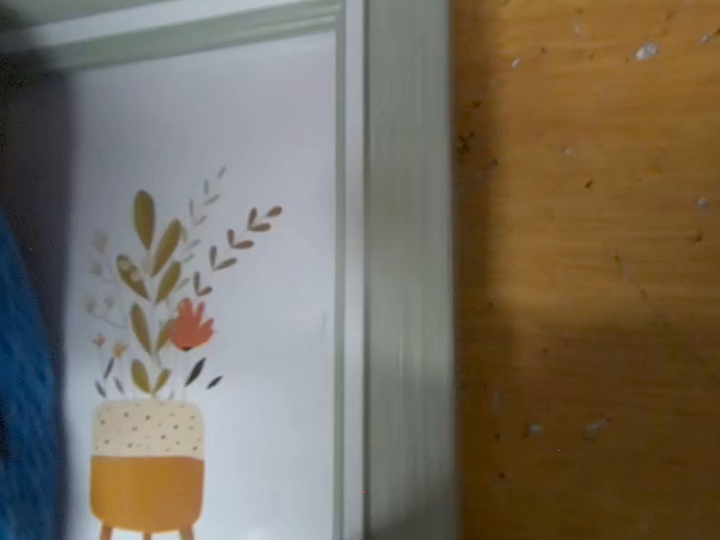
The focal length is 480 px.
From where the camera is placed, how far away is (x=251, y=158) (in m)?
0.114

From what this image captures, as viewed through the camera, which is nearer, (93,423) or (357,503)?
(357,503)

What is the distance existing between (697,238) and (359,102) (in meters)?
0.073

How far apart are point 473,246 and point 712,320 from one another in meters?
0.047

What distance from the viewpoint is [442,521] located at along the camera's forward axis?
0.080 metres

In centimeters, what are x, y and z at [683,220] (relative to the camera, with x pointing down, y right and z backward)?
(-0.9, 6.4, -9.5)

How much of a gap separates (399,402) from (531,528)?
1.40 inches

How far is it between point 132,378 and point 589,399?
99 mm

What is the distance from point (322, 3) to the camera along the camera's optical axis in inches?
4.45

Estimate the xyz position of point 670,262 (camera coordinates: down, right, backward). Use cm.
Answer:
(-0.1, 6.1, -9.4)

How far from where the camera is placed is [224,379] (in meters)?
0.105

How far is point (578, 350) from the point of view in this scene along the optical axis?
0.309ft

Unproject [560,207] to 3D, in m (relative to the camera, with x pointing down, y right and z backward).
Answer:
(-0.012, 0.042, -0.101)

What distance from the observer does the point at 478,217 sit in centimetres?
10.5

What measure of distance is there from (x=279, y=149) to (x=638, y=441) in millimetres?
94

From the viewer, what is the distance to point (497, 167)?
106mm

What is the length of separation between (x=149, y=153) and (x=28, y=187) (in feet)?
0.113

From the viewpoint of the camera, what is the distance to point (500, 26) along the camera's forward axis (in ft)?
0.367

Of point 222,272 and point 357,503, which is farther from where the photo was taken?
point 222,272

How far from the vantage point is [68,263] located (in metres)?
0.120
